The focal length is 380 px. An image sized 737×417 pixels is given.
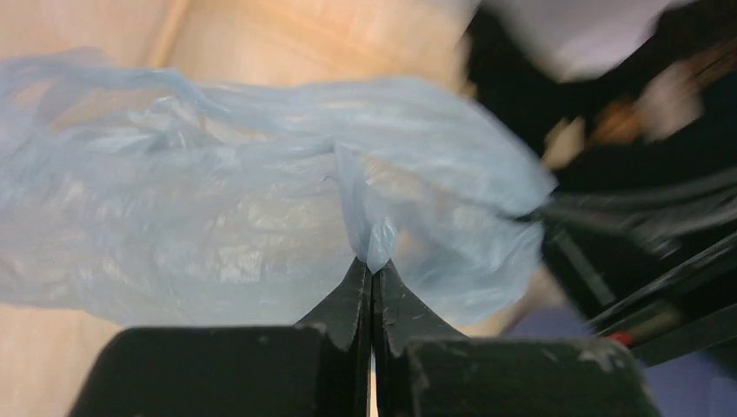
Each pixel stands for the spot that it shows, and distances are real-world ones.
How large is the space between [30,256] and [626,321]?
0.45 metres

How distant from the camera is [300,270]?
0.35 metres

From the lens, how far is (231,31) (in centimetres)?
45.3

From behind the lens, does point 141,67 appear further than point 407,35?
No

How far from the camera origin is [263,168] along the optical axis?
34.0 centimetres

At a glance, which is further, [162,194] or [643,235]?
[162,194]

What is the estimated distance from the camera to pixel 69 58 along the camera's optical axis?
375 millimetres

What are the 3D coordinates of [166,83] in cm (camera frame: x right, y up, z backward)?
(-21.3, 12.7, -38.0)

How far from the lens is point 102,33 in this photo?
1.288 feet

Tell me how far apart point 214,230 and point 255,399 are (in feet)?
1.12

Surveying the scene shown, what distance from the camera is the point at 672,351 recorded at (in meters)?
0.16

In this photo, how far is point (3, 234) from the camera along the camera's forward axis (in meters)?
0.32

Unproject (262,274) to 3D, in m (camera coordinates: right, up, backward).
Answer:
(-0.103, -0.062, -0.347)

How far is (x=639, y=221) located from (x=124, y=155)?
391 mm

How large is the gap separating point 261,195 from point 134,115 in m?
0.15

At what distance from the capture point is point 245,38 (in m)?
0.46

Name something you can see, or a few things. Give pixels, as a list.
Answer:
- film (261,201)

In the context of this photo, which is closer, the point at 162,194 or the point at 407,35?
the point at 162,194
